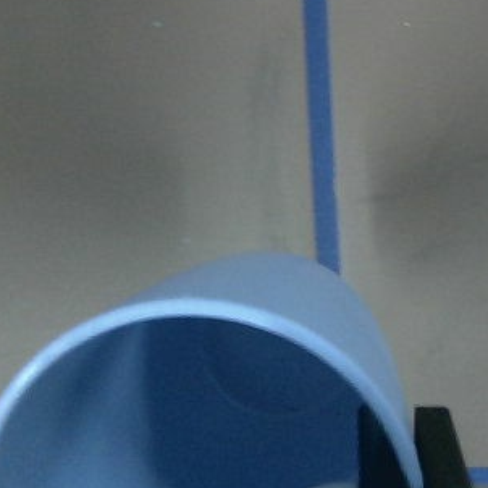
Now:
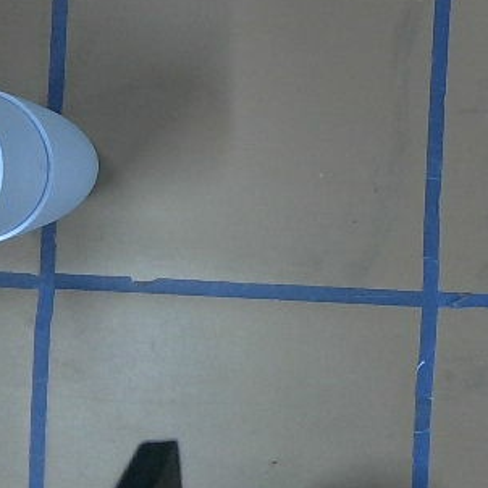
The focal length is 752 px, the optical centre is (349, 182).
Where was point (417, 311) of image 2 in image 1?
out of view
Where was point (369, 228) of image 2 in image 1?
hidden
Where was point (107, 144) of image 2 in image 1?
out of view
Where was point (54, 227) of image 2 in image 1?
out of view
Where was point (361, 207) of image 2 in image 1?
hidden
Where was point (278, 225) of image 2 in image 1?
hidden
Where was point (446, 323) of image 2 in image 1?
out of view
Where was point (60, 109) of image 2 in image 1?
out of view
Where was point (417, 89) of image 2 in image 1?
[291, 171]
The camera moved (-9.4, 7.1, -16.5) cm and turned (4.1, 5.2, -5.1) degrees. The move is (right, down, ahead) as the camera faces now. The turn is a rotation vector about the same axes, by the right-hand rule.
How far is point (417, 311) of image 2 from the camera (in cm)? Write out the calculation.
In image 1: out of view, so can't triangulate
Depth by eye ≈ 46.9 cm
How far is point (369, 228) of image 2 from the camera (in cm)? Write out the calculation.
In image 1: hidden, so can't triangulate
Depth by eye ≈ 46.9 cm
